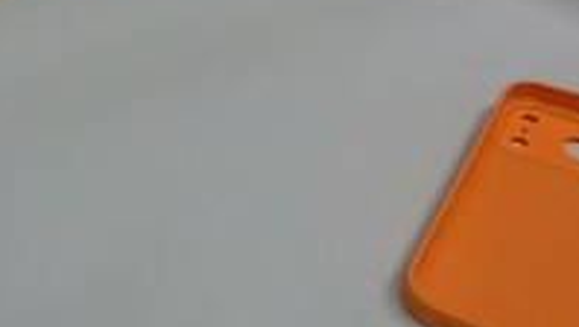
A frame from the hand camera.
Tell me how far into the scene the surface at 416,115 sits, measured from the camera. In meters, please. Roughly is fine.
0.31 m
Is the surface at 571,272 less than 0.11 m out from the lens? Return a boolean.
false
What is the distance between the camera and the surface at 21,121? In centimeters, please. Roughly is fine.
29 cm
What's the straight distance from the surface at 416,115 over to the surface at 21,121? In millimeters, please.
189 mm
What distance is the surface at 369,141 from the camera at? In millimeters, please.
295 mm
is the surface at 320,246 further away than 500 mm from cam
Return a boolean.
false
